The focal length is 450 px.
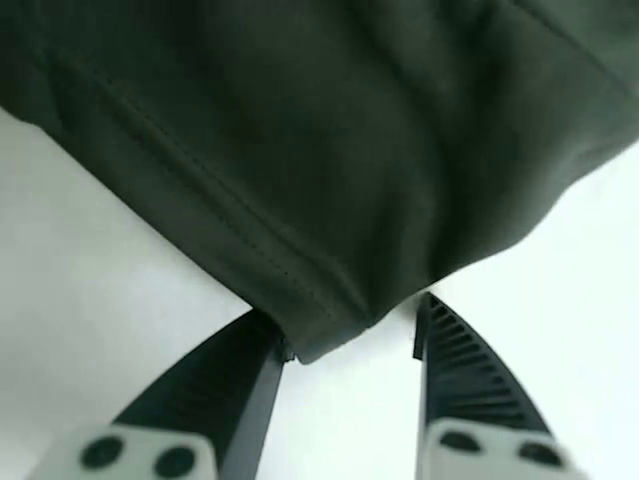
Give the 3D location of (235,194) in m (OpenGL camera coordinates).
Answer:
(-0.023, 0.011, -0.111)

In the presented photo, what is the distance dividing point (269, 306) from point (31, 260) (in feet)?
0.21

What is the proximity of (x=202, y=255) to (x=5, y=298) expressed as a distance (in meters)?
0.06

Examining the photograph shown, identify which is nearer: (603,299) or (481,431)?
(481,431)

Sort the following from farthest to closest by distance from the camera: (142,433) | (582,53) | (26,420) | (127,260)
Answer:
1. (26,420)
2. (127,260)
3. (582,53)
4. (142,433)

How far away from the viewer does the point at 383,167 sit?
11.0cm

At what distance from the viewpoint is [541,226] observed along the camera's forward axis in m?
0.11

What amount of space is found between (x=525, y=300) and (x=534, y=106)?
4.9 cm

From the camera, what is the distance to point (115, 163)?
0.11 metres

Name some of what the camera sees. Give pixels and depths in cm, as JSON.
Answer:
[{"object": "shirt", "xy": [300, 120], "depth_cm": 10.5}]

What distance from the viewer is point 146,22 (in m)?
0.10

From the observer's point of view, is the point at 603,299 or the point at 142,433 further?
the point at 603,299

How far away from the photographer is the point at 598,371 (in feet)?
0.42

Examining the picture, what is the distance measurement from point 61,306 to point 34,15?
0.07 m

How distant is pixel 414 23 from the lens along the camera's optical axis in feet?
0.32

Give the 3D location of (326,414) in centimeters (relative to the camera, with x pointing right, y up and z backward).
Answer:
(-0.1, -5.3, -13.9)

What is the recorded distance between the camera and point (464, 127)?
106mm

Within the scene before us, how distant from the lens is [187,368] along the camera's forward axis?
0.10 m
